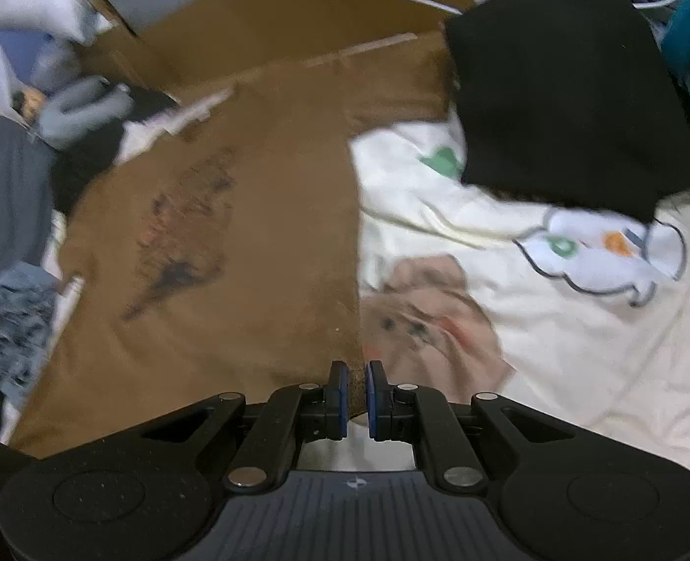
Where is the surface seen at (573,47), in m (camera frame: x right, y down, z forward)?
(0.235, -0.242, 0.263)

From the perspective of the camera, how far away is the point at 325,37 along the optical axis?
58.2 cm

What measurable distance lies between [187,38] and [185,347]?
714 millimetres

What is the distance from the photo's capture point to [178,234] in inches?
19.77

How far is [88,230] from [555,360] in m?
0.830

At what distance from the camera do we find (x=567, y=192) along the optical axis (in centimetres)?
28.9

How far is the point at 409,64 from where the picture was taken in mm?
456

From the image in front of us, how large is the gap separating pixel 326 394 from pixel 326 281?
26.5 centimetres

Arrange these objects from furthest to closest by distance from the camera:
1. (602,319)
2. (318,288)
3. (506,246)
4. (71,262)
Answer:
(71,262), (318,288), (506,246), (602,319)

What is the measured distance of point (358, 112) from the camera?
455 mm

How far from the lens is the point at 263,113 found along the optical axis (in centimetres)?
54.6

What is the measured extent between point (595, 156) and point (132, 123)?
35.35 inches

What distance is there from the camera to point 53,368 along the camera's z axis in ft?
1.727

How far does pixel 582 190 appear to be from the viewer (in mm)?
281

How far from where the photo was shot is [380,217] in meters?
0.378

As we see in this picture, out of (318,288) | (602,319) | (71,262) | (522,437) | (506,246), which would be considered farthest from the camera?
(71,262)

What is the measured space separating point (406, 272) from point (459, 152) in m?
0.159

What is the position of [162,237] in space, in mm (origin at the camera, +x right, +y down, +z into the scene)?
(-286, -67, 518)

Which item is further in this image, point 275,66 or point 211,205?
point 275,66

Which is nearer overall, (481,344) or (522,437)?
(522,437)

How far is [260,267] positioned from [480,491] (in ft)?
1.233

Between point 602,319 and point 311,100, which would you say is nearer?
point 602,319

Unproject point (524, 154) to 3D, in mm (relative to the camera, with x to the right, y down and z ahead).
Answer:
(172, -122, 304)
